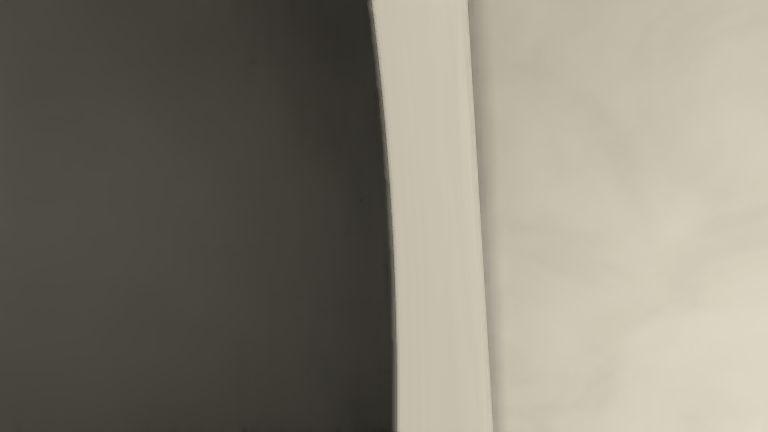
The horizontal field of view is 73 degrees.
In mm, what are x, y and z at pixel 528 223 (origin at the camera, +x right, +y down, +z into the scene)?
(308, 16, 1099)

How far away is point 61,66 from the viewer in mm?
106

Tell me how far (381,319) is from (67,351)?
318 mm

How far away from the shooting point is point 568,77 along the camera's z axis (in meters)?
0.944

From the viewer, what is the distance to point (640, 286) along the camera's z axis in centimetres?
113.6

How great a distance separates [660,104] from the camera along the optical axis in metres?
0.945

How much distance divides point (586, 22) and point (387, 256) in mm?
676

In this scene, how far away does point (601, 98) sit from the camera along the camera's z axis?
3.130ft

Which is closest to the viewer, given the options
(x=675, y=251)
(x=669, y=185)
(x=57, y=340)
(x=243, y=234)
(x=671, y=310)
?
(x=57, y=340)

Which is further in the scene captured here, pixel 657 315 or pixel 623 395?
pixel 623 395

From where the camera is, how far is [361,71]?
1.283ft

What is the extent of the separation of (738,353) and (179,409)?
4.552 ft

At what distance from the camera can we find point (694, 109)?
941 millimetres

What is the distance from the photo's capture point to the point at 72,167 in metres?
0.108

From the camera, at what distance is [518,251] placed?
113.6 centimetres

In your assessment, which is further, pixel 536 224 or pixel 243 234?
pixel 536 224

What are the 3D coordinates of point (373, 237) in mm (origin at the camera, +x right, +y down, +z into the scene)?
(-8, 17, 399)

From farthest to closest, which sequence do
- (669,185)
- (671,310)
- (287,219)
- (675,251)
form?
(671,310)
(675,251)
(669,185)
(287,219)

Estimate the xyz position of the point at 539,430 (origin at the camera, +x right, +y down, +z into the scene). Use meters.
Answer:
(0.421, 0.581, 1.396)

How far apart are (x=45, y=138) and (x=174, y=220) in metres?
0.045

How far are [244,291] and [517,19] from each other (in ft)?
2.839

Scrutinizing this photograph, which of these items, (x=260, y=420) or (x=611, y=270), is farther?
(x=611, y=270)

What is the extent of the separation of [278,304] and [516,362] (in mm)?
1191
